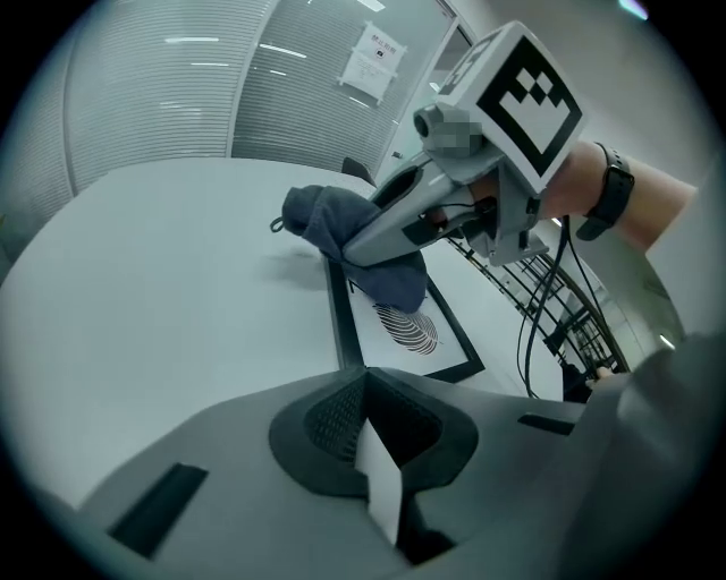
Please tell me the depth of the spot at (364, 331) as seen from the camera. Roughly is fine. 139 mm
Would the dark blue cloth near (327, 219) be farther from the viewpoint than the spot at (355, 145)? nope
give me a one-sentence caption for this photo a hand-held gripper holds a dark cloth over a framed picture on a white table.
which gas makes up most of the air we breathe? nitrogen
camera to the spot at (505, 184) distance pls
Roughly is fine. 67 mm
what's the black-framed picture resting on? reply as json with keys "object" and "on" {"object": "black-framed picture", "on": "white table"}
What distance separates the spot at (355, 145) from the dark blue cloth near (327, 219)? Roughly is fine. 1338 mm
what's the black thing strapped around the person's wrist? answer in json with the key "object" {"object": "watch"}
